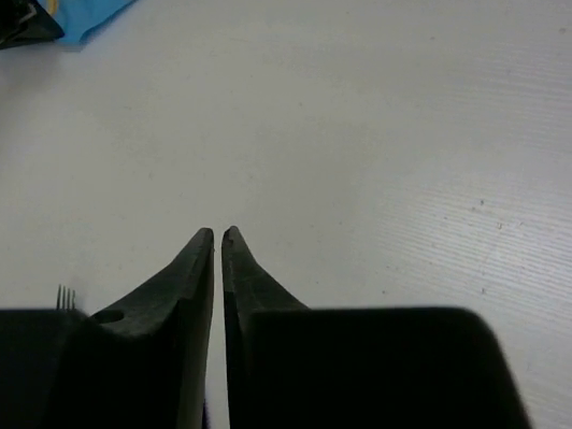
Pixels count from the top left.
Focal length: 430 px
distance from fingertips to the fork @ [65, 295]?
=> 0.275 m
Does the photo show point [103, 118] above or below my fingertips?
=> above
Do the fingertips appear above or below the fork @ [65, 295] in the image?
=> above
